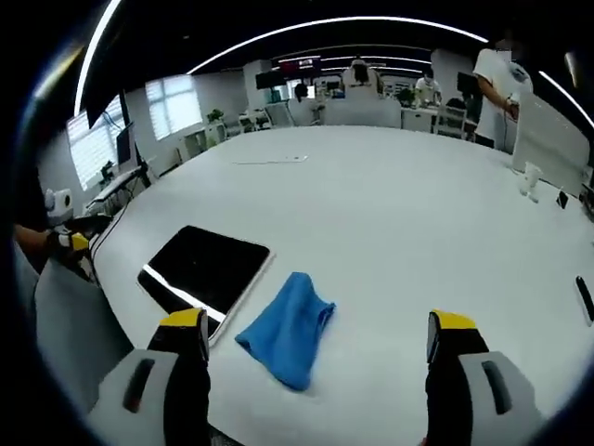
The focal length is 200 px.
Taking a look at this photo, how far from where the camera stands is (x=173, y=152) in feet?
11.429

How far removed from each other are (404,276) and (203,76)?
5834 millimetres

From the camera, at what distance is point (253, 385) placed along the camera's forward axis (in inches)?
5.00

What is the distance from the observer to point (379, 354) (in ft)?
0.457

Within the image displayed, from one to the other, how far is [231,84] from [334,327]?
20.550ft

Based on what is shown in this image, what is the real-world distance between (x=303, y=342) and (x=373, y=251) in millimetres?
142

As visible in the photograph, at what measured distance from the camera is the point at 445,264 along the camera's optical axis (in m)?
0.198

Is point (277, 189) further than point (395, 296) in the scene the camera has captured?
Yes

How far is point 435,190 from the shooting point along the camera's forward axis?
32.7 centimetres

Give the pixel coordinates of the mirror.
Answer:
[206, 268]

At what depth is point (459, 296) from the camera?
159 mm

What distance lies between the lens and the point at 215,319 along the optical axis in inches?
7.02

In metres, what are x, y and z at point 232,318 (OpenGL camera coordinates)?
(-0.080, -0.099, -0.184)

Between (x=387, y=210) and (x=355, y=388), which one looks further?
(x=387, y=210)

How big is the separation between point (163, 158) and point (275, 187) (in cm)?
450.4

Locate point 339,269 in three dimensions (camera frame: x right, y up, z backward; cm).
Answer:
(3.8, -5.1, -22.3)

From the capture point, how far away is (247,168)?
1.745ft

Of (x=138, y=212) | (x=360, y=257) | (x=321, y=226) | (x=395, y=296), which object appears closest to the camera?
(x=395, y=296)
